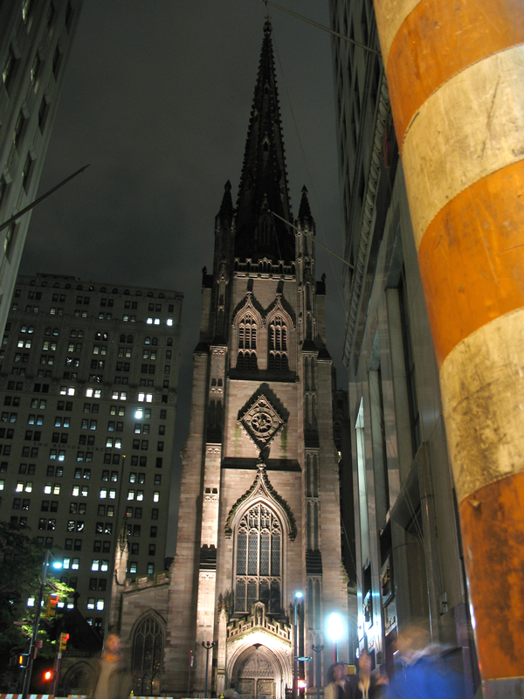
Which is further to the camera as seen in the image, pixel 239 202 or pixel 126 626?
pixel 239 202

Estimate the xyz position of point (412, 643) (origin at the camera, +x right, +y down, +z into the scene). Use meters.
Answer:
(2.78, 5.43, 11.78)

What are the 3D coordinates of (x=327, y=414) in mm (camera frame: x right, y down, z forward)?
(4888, 4823, 47281)

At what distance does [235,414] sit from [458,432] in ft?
146

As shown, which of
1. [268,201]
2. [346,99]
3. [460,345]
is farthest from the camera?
[268,201]

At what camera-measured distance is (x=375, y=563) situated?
64.3ft

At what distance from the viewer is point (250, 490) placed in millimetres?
44469

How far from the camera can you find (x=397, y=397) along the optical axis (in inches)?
654

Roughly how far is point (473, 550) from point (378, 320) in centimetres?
1661

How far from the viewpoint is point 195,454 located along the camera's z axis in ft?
149

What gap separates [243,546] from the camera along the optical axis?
43.5m

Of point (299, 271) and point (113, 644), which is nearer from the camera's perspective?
point (113, 644)

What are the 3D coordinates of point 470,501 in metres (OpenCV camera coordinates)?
(0.98, 0.71, 2.99)

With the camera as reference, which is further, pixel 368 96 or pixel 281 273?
pixel 281 273

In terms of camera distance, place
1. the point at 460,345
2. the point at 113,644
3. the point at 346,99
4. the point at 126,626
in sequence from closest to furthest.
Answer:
1. the point at 460,345
2. the point at 113,644
3. the point at 346,99
4. the point at 126,626

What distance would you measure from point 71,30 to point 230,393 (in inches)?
1032

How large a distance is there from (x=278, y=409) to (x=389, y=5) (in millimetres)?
44135

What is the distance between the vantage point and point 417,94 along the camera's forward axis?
3.73 meters

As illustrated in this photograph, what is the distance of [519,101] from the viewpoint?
3.29m

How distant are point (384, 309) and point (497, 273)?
1583cm

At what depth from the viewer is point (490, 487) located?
2.93 meters

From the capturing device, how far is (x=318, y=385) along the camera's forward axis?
48.3m

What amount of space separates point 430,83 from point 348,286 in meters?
22.8
